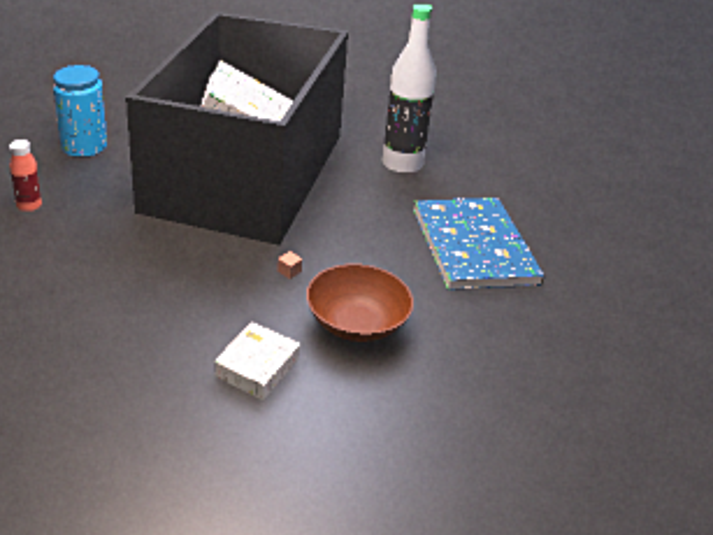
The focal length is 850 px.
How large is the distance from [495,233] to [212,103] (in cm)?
51.0

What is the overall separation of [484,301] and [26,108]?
1009 mm

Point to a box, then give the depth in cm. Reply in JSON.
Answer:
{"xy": [256, 361], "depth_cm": 111.3}

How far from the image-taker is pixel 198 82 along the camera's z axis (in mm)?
1525

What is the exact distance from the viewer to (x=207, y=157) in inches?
50.95

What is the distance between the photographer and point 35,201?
4.518 feet

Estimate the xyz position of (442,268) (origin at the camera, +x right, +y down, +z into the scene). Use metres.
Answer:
(0.129, -0.002, 1.339)

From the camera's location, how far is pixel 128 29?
201.3cm

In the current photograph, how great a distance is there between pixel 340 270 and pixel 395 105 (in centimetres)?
38.7

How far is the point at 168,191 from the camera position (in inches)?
53.31

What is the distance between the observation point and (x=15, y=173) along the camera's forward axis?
1332mm

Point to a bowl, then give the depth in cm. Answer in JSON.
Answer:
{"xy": [358, 301], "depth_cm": 126.4}

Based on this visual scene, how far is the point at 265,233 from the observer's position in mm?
1356

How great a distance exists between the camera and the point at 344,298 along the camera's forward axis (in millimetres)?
1262

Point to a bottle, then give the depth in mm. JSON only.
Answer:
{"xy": [24, 177], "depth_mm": 1338}

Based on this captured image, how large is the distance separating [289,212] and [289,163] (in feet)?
0.330

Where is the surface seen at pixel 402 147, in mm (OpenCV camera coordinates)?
(82, -218, 1539)
